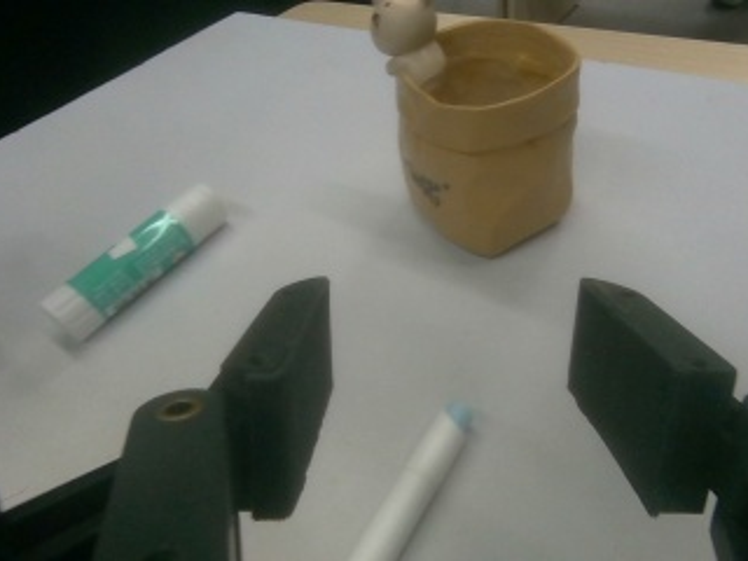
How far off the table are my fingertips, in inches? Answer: The tips are 3.2 inches up.
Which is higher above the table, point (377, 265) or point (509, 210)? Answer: Point (509, 210) is higher.
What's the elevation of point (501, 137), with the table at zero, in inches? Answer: It's 2.5 inches up.
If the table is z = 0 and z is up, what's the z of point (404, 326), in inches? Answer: Its height is 0.0 inches.
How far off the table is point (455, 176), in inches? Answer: It's 1.8 inches up.
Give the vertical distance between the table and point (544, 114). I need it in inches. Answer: Its height is 2.7 inches.
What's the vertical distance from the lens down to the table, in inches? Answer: The camera is at 6.7 inches.
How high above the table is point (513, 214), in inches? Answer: Its height is 1.0 inches.
